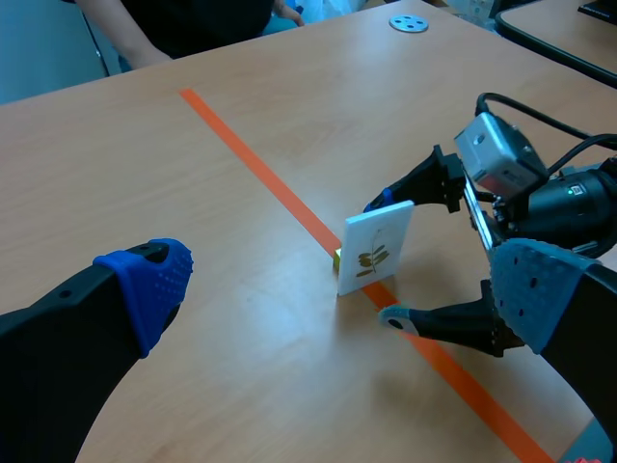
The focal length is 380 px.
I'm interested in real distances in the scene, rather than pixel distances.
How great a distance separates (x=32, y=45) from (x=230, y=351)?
97.0cm

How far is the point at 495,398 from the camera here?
0.29 m

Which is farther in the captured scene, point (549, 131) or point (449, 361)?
point (549, 131)

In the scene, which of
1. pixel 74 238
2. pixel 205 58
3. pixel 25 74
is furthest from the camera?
pixel 25 74

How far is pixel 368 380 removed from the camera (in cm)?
29.6

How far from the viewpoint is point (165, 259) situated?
0.324 feet

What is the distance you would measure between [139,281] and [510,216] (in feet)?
0.74

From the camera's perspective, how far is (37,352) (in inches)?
2.53

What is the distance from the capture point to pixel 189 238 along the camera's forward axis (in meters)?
0.37

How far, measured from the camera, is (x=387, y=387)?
11.57 inches

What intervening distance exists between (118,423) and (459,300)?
0.29 meters

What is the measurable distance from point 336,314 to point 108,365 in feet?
0.85

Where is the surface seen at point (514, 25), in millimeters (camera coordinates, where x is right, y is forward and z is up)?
(413, 766, 436)

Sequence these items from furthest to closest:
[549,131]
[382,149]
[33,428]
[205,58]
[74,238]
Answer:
[205,58] → [549,131] → [382,149] → [74,238] → [33,428]

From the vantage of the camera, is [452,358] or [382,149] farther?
[382,149]

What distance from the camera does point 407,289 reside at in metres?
0.35

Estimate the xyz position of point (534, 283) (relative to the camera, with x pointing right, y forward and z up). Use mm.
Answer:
(55, 93, -11)

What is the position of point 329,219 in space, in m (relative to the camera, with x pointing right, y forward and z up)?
(0.018, 0.391, 0.020)

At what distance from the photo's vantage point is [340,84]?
538 mm

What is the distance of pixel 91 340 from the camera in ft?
0.25

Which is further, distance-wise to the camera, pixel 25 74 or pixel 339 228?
pixel 25 74

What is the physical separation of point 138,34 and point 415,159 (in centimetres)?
63.5

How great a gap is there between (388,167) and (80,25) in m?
0.92
